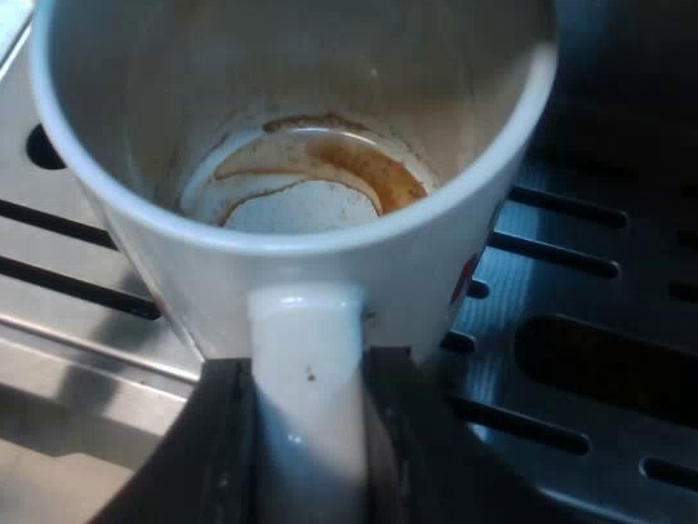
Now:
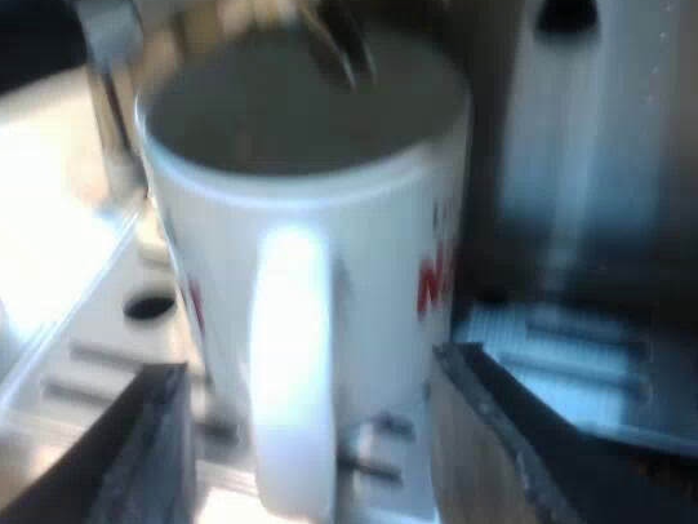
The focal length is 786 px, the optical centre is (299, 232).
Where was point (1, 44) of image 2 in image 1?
out of view
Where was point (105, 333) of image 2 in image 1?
[1, 175]
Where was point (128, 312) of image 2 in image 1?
[28, 152]
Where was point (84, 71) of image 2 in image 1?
out of view
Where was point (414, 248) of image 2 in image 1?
moved
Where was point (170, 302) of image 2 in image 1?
hidden
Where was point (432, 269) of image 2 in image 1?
moved
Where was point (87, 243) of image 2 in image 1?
out of view
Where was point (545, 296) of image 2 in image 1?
hidden
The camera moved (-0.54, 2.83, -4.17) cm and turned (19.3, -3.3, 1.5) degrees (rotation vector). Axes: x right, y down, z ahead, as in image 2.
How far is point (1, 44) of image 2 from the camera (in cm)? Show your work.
In image 1: out of view, so can't triangulate
Estimated depth ≈ 13.5 cm
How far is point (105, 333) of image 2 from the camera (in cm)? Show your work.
In image 1: (1, 175)
Lens distortion: small
With the camera's turn undone = (1, 175) rotated by (-19.3, 3.3, -1.5) degrees = (45, 451)
Shift in y = 451 - 333 = 118 px
Pixels from centre = 451 - 232 = 219 px
Depth = (focal length * move down - pixels from centre * move ahead) / shift = (786 * 2.83 - 219 * (-4.17)) / 118 = (2224.38 - (-913.23)) / 118 = 3137.61 / 118 = 26.6 cm
